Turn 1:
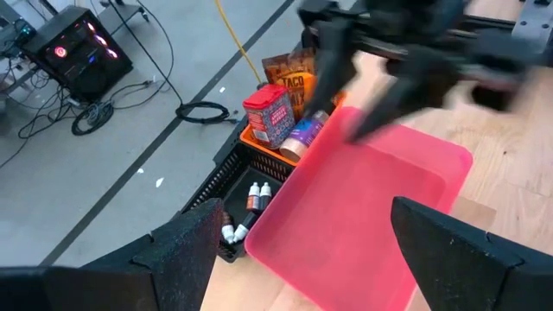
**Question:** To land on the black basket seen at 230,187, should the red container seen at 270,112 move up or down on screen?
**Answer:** Down.

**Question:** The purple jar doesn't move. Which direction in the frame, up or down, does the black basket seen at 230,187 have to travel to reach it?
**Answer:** Up.

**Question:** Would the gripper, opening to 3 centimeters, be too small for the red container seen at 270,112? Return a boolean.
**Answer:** True

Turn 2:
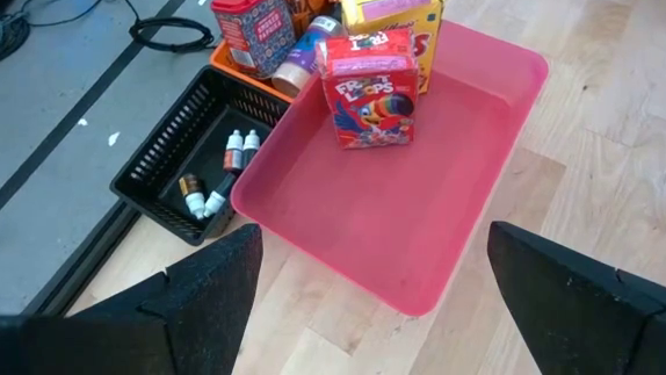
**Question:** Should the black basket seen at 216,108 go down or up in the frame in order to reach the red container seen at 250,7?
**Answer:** Up.

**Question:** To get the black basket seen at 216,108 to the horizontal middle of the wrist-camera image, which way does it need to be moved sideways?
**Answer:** Right.

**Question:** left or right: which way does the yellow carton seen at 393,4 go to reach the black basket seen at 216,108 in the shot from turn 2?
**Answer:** Left.

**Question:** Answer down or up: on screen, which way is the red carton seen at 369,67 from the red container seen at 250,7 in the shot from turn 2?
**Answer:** Down.

